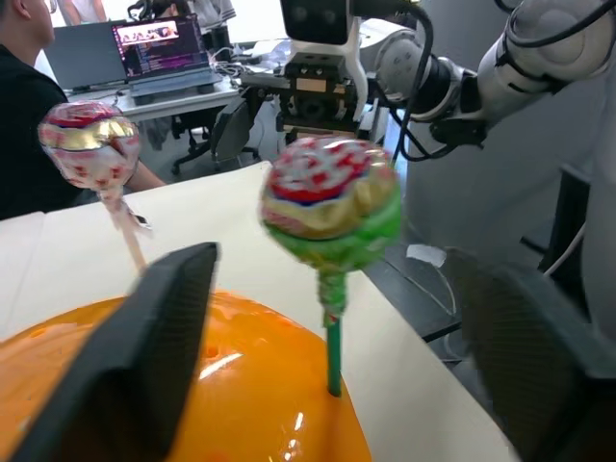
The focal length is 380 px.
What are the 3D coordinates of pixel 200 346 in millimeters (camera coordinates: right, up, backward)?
(-24, -26, -86)

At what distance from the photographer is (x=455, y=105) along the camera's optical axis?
38.4cm

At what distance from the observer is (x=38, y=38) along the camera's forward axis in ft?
3.087

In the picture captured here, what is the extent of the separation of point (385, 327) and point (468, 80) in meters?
0.263

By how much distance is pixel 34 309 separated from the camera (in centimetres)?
47.0

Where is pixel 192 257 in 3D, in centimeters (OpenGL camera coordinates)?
(-2.6, -0.6, -8.6)

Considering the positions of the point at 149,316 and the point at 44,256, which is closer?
the point at 149,316

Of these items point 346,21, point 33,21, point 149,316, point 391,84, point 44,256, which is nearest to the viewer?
point 149,316

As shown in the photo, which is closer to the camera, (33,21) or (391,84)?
(391,84)

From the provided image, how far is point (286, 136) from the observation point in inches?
11.46

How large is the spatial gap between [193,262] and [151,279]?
0.013 meters

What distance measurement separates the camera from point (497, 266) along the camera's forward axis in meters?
0.082

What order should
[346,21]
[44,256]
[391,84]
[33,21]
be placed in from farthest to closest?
[33,21] > [44,256] > [391,84] > [346,21]

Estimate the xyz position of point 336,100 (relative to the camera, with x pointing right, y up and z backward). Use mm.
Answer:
(19, 90, -258)

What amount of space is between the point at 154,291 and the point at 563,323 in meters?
0.073

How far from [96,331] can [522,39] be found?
35.8cm

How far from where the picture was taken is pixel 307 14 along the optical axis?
0.236 m

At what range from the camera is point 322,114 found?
0.271 meters

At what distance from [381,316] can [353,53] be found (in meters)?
0.263

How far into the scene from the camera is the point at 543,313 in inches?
2.64

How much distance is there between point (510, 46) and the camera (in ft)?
1.036

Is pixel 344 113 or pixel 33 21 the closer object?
pixel 344 113

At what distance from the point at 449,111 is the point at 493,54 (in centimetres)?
6.3
